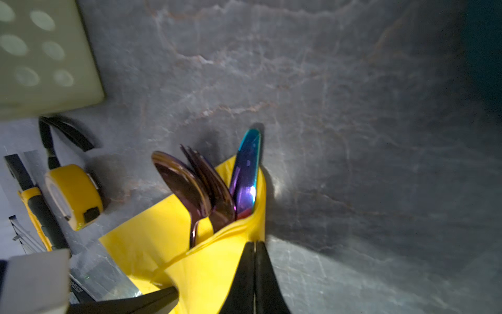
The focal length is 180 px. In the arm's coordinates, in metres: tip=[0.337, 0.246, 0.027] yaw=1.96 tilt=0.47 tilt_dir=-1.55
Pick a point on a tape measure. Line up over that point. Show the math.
Tape measure: pixel (72, 186)
Spot straight below the gripper: (260, 236)
Error right in the picture: about -0.178 m
Error up in the picture: about -0.001 m
Picture right, in the arm's axes = (cos(yaw), sin(yaw)) = (cos(1.96), sin(1.96)) = (-0.379, 0.925)
Picture up, in the arm's axes = (-sin(yaw), cos(yaw)) = (-0.925, -0.379)
Move = error right * picture right + error up * picture up = -0.178 * (-0.379, 0.925) + (-0.001) * (-0.925, -0.379) = (0.068, -0.164) m
New position = tip + move = (0.337, 0.246) + (0.068, -0.164) = (0.405, 0.082) m
Distance to move = sqrt(0.068^2 + (-0.164)^2) = 0.178 m
Lined up before the move (within 0.02 m)? 0.178 >= 0.02, so no
